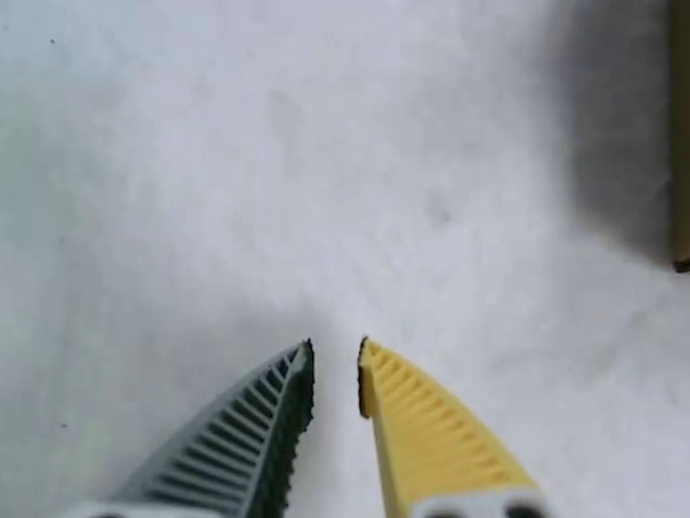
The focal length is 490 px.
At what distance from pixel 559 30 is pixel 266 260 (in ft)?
0.433

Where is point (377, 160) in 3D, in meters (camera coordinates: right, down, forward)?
(0.011, -0.033, 0.166)

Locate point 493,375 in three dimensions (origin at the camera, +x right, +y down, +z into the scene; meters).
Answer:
(0.045, 0.035, 0.149)

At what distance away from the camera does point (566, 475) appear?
0.141 m

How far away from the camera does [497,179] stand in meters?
0.164

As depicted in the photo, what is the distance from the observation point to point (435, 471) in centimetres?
8.9

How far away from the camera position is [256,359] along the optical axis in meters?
0.153

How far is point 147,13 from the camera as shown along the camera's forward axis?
184 millimetres

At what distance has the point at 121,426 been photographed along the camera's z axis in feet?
0.491

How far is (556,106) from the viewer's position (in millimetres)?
170

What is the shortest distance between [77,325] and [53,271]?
2.0 cm

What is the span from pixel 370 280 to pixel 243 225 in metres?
0.045

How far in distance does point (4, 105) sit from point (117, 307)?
0.286 feet

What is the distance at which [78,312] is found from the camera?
15.8cm

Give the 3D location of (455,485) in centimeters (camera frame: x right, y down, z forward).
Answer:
(1.9, 3.9, 8.5)

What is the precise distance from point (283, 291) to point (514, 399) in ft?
0.253

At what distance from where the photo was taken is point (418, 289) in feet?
0.510

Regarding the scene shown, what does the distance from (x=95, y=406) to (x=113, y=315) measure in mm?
28
